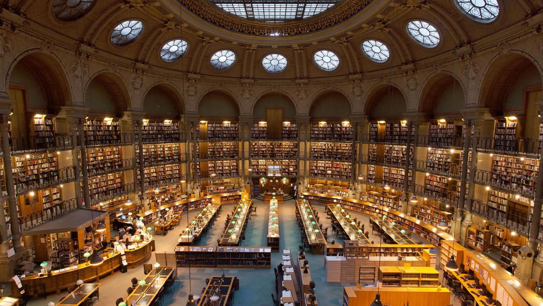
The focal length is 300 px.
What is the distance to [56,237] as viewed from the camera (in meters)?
13.7

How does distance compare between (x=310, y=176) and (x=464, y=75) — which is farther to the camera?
(x=310, y=176)

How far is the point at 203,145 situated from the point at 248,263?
42.2ft

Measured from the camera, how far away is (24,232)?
11640 millimetres

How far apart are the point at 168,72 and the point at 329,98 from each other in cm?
1242

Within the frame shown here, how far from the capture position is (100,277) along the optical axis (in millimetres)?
12046

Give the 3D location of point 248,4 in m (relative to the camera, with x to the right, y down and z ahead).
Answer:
(-1.34, -8.53, 17.33)

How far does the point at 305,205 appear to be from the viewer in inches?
782

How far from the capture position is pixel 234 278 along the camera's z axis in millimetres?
11054

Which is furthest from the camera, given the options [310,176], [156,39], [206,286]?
[310,176]

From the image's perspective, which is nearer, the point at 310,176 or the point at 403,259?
the point at 403,259

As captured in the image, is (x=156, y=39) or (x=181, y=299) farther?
(x=156, y=39)

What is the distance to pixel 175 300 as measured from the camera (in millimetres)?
10743

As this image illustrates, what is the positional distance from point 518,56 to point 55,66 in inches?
794

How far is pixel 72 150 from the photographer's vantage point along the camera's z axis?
48.6ft

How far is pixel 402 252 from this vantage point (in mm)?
12444

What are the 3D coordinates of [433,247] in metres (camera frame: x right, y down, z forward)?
(6.61, 3.84, 12.27)

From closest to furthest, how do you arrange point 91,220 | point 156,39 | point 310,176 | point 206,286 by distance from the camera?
point 206,286
point 91,220
point 156,39
point 310,176

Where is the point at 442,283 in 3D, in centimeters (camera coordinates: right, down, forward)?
(674, 515, 1187)

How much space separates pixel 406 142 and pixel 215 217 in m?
13.3

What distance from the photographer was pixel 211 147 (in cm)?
2426

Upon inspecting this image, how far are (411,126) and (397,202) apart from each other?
5.24m

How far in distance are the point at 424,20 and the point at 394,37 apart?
259cm
